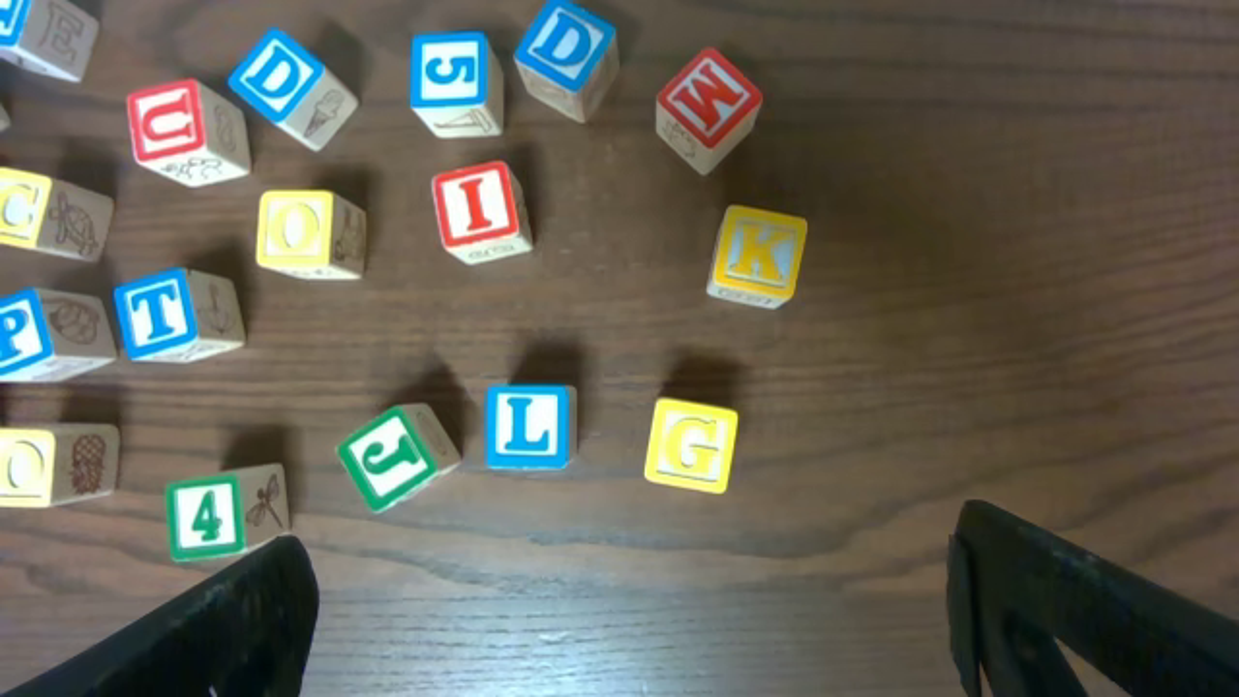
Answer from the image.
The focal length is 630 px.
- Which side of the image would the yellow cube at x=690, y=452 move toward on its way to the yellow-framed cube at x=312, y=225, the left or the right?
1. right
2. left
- 2. left
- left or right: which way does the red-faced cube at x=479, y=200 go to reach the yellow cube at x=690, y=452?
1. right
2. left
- 1. right
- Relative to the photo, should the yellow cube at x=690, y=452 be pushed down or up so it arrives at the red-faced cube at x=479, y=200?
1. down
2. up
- 2. up
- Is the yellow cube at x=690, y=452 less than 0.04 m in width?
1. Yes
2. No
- 1. Yes
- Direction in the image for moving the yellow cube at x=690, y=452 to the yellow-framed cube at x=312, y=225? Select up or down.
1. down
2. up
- 2. up
